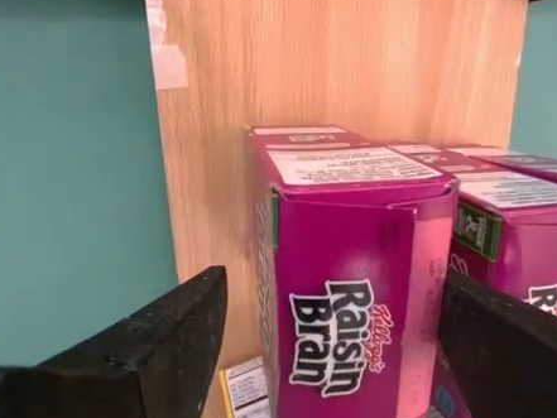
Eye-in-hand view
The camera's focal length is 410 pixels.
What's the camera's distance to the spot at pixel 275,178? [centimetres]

Looks like 9.2 centimetres.

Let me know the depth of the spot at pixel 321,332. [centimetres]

Estimated at 9.1 centimetres.

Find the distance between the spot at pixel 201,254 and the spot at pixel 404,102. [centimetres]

13.3 centimetres or so.

